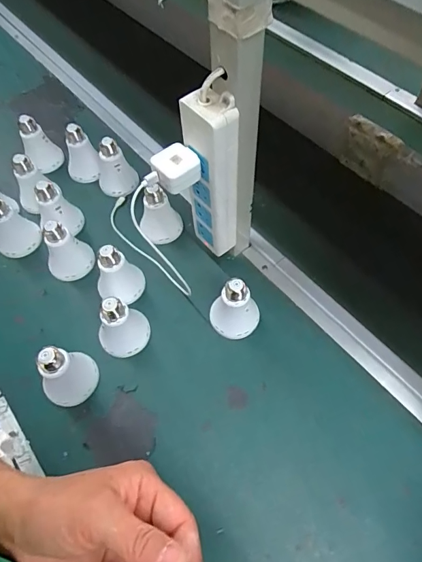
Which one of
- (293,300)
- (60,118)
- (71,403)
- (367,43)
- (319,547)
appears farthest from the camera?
(367,43)

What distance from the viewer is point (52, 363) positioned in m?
0.445

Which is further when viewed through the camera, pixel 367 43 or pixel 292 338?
pixel 367 43

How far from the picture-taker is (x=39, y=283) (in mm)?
593

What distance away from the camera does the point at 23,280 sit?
1.986 ft

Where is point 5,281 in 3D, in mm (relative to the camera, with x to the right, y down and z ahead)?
(-308, 1, 612)

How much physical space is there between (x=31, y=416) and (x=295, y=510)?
1.055ft

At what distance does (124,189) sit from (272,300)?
0.299 meters

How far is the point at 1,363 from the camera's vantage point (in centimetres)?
53.8

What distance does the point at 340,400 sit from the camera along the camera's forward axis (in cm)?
48.9

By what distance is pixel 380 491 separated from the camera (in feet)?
1.455

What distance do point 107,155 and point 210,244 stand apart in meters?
0.230

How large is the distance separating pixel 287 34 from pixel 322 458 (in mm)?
835

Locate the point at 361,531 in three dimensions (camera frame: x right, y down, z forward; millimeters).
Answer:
(157, 260, 429)

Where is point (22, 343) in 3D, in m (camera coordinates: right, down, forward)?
(-0.250, 0.083, 0.544)

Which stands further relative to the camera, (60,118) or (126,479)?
(60,118)

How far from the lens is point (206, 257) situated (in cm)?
58.4

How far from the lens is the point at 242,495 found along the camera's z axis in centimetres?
45.4

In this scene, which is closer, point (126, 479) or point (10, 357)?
point (126, 479)

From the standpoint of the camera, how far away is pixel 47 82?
0.864m

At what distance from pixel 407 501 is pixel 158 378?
30.8 cm

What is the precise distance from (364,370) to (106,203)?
0.459 m

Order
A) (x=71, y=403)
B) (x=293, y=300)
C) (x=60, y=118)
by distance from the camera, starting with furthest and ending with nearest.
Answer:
(x=60, y=118) > (x=293, y=300) > (x=71, y=403)
